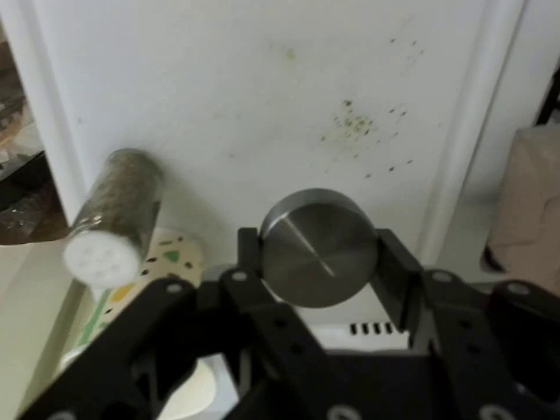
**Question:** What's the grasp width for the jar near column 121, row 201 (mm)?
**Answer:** 41

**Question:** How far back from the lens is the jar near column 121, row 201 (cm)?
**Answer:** 23.4

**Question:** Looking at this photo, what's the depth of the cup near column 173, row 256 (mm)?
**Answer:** 296

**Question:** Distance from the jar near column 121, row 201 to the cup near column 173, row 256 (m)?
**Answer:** 0.074

